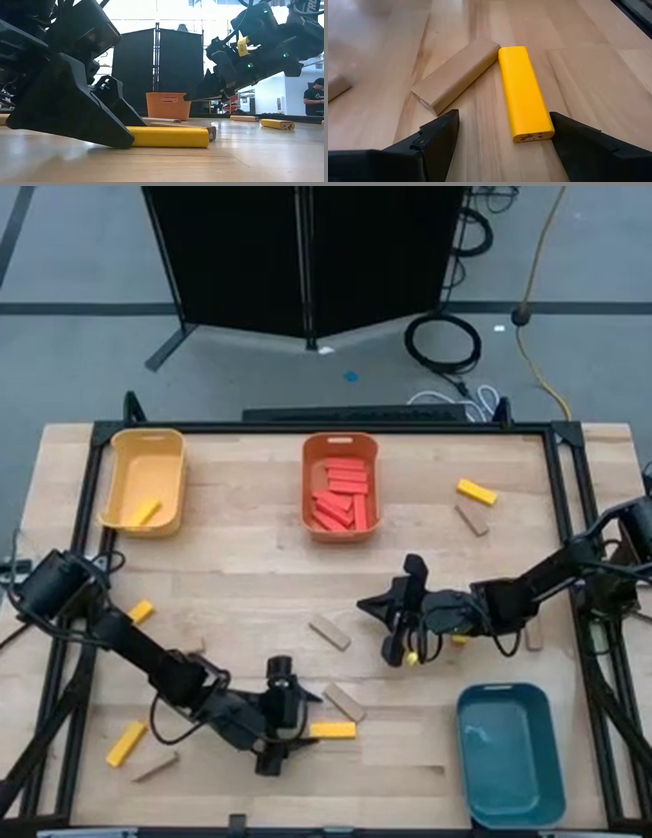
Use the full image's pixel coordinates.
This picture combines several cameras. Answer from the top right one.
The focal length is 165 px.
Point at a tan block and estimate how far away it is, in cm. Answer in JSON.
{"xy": [455, 75], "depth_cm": 11.5}
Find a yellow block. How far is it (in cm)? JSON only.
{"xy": [524, 92], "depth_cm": 10.4}
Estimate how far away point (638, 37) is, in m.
0.16
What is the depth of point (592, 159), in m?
0.07
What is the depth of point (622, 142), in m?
0.07
